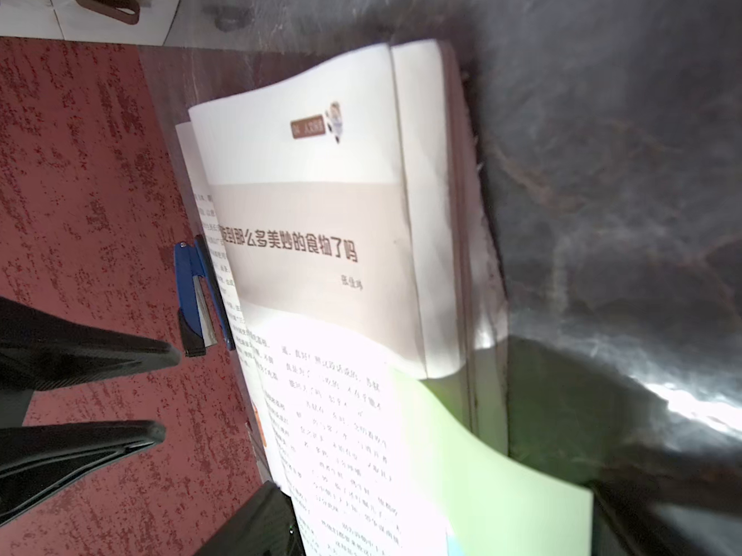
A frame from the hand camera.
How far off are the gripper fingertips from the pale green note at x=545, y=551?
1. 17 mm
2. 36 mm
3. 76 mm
2.
